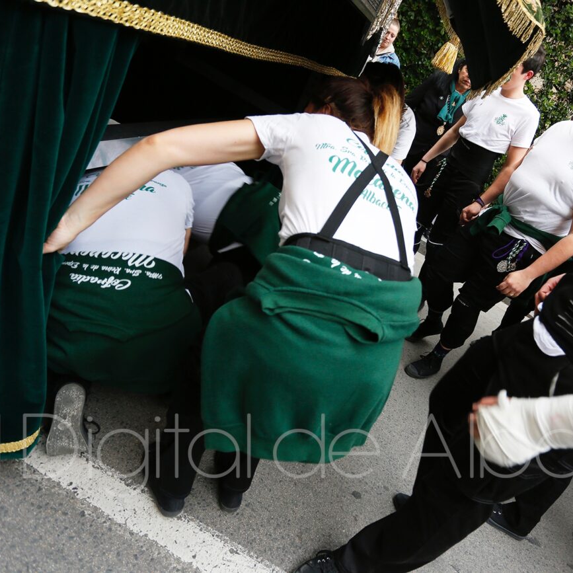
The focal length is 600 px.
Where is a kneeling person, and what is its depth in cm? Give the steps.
Position in the image: (121, 300)
Edge pixels: (67, 452), (168, 171)
Apparent span = √((168 − 67)² + (452 − 171)²) = 299 px
True span ≈ 94.3 cm
Distance from the camera = focal length × true span ÷ apparent span = 600 × 94.3 ÷ 299 = 189.2 cm
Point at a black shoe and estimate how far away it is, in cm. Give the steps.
Position in the image: (156, 489)
Edge pixels: (147, 446), (174, 516)
Apparent span = √((174 − 147)² + (516 − 446)²) = 75 px
True span ≈ 23.5 cm
Distance from the camera = focal length × true span ÷ apparent span = 600 × 23.5 ÷ 75 = 188.0 cm
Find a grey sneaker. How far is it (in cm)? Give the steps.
Position in the image: (67, 421)
Edge pixels: (63, 455), (73, 382)
Apparent span = √((73 − 63)² + (455 − 382)²) = 74 px
True span ≈ 22.9 cm
Distance from the camera = focal length × true span ÷ apparent span = 600 × 22.9 ÷ 74 = 185.7 cm
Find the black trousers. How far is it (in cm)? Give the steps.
Position in the image: (190, 386)
Edge pixels: (170, 494), (219, 260)
Apparent span = √((219 − 170)² + (494 − 260)²) = 239 px
True span ≈ 73.2 cm
Distance from the camera = focal length × true span ÷ apparent span = 600 × 73.2 ÷ 239 = 183.8 cm
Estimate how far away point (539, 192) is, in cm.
265.7
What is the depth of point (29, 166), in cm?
149.7
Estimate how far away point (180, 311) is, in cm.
196.0
